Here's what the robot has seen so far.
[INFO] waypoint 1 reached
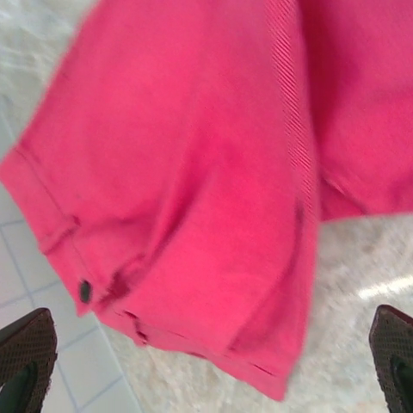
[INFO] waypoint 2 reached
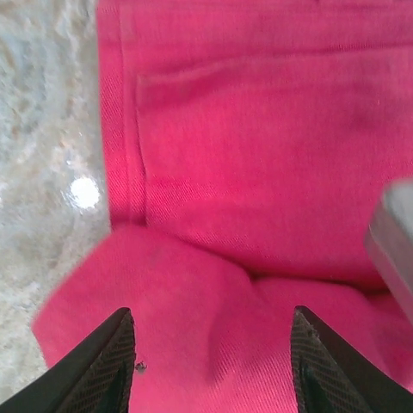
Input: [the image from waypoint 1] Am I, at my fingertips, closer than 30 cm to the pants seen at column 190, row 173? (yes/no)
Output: yes
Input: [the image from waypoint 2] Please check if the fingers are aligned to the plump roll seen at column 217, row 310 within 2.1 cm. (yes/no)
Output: no
